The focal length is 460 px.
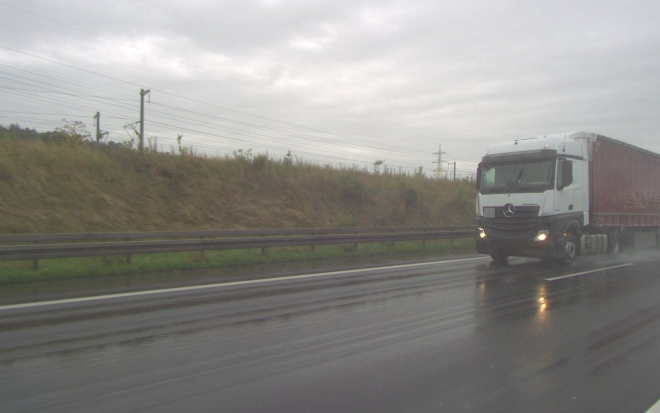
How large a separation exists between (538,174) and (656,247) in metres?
6.42

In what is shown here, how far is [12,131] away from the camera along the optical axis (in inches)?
671

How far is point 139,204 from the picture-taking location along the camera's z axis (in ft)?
53.5

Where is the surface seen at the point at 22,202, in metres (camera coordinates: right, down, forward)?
(-9.35, -0.13, 13.88)

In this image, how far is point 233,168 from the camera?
22.0m

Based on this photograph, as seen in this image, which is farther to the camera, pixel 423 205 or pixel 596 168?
pixel 423 205

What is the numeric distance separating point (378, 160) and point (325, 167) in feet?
13.9

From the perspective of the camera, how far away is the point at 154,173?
1851cm

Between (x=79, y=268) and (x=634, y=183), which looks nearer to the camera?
(x=79, y=268)

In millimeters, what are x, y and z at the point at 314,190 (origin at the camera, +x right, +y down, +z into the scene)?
(-751, -755, 22865)

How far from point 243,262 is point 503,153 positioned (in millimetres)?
8474

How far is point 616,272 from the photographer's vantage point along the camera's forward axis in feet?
38.3

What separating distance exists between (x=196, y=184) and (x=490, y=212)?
11719mm

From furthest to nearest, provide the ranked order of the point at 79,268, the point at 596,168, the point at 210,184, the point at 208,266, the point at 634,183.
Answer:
the point at 210,184
the point at 634,183
the point at 596,168
the point at 208,266
the point at 79,268

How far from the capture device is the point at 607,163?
48.1 feet

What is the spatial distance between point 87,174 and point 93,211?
2.50 metres

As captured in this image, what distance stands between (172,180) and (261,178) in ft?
14.2

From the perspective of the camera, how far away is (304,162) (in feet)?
86.5

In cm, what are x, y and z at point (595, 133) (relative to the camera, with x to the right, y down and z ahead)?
(834, -221, 1457)

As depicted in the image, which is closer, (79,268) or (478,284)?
(478,284)

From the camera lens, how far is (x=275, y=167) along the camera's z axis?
79.6ft

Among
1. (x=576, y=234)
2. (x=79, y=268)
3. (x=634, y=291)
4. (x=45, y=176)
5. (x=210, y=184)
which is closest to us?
(x=634, y=291)

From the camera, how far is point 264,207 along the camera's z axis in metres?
19.5
